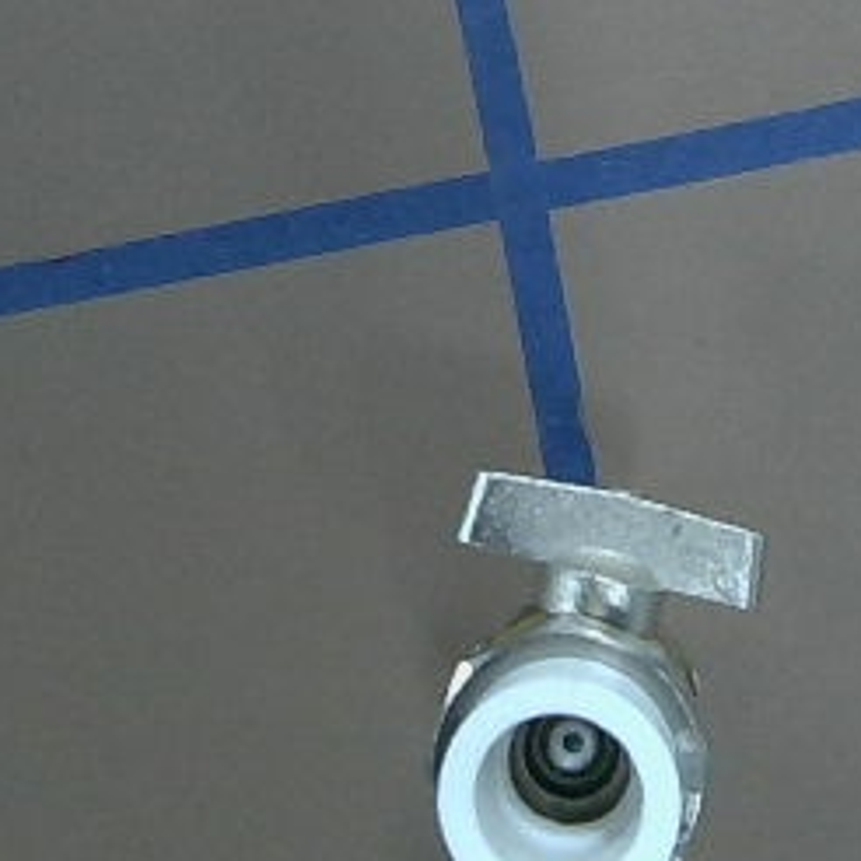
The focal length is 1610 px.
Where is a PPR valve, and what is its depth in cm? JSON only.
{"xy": [572, 747], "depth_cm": 23.8}
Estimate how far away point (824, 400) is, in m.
0.31
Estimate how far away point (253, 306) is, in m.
0.33
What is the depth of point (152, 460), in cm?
32.5
